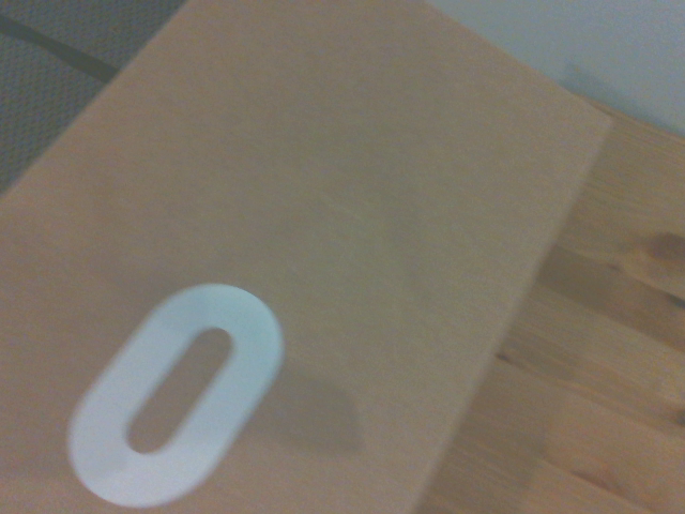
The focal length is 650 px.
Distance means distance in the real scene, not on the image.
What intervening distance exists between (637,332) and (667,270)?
5.2 cm

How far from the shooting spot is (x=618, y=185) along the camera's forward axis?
449mm

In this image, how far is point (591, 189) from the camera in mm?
446

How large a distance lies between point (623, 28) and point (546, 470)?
28.9cm

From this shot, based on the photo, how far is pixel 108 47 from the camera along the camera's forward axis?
1.548 ft

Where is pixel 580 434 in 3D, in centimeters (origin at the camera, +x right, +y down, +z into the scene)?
(13.7, 9.7, 37.2)

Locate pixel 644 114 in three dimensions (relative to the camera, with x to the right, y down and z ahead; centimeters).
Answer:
(22.1, -10.9, 47.4)

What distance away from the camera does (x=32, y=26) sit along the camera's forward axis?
0.477m

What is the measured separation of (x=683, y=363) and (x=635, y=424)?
53 mm

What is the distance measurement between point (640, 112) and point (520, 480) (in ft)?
0.928

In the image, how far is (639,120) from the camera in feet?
1.552

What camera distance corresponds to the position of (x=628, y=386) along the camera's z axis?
38.7 cm

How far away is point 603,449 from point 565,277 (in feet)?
0.349

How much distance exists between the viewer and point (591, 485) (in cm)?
36.0

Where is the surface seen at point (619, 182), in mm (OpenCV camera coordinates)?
(192, -57, 450)

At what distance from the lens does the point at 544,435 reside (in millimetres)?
370

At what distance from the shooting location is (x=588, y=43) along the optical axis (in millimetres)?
455

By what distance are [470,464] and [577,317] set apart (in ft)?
0.382
